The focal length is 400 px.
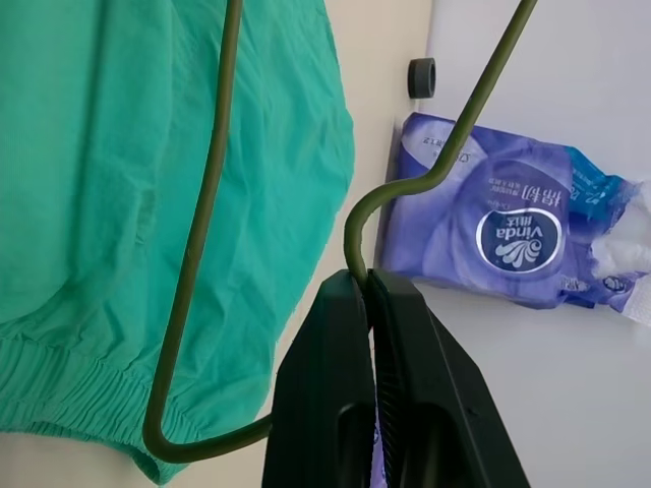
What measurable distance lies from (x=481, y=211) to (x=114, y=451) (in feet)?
1.782

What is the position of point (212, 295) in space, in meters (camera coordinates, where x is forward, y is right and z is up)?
(0.213, -0.057, -0.026)

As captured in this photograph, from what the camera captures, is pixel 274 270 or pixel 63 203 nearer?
pixel 63 203

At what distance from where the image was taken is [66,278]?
5.28 inches

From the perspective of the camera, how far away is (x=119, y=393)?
0.156m

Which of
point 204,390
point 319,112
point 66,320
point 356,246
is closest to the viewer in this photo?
point 356,246

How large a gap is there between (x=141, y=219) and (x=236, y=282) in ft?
0.280

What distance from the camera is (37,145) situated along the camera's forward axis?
120 millimetres

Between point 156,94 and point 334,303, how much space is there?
116 millimetres

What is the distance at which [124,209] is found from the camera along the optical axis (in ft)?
0.468

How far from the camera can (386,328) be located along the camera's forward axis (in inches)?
2.95

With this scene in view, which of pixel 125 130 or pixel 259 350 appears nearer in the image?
pixel 125 130

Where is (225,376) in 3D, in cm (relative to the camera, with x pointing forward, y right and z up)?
(23.2, -5.5, -7.5)

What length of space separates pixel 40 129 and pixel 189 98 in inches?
2.81

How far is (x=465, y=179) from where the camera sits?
1.938ft

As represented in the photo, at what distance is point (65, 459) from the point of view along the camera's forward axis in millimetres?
151

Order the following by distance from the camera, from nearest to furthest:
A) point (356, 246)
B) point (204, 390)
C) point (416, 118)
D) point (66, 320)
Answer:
point (356, 246)
point (66, 320)
point (204, 390)
point (416, 118)

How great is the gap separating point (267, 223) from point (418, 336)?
0.671 feet

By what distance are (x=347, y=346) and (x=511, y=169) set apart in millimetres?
613

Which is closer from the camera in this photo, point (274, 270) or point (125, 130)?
point (125, 130)

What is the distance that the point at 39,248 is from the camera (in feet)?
0.406

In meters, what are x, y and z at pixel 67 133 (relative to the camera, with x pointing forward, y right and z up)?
(0.128, -0.081, 0.036)

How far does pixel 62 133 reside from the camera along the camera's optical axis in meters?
0.127
